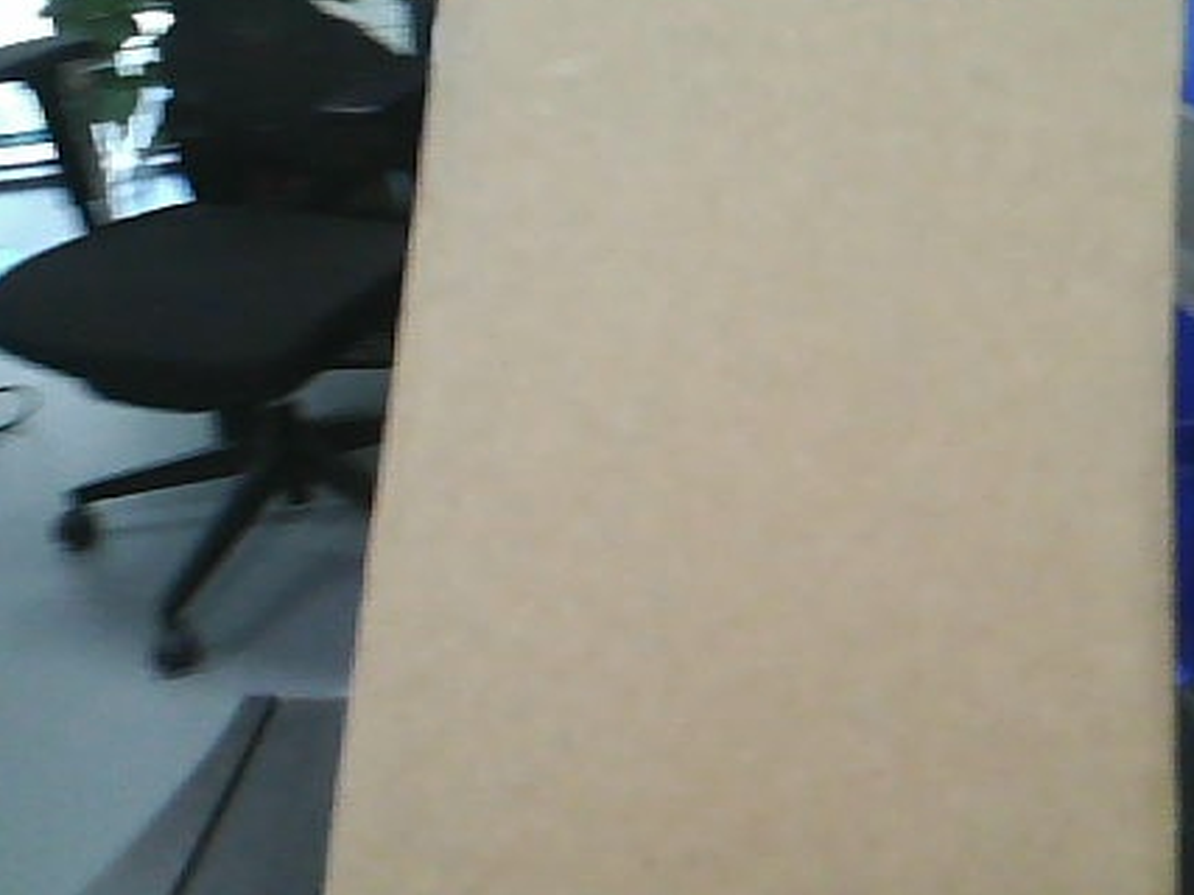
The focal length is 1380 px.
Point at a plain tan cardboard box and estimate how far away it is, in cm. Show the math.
Pixel: (767, 482)
Edges: (386, 447), (1169, 453)
Apparent span = sqrt((1169 - 386)**2 + (453 - 447)**2) = 783 px
True span ~ 4.5 cm
Distance from the camera = focal length * true span / apparent span = 1380 * 4.5 / 783 = 7.9 cm
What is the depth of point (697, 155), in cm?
8.2
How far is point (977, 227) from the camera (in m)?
0.081
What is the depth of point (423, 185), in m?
0.083
